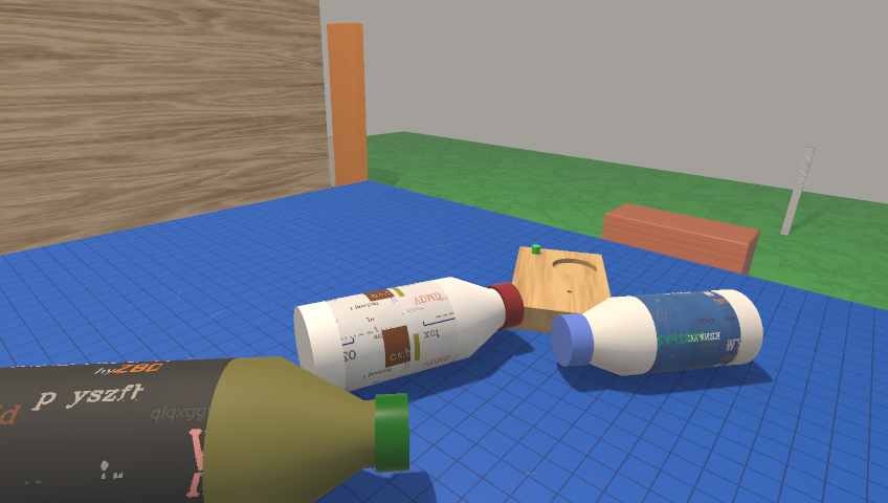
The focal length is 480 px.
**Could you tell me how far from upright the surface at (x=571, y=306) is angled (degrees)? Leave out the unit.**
89

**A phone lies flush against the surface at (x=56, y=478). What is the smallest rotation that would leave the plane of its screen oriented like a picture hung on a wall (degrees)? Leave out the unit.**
29

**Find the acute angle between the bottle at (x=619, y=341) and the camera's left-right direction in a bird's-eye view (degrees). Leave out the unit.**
11

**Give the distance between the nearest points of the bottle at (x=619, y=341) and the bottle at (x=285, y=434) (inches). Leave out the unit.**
4.2

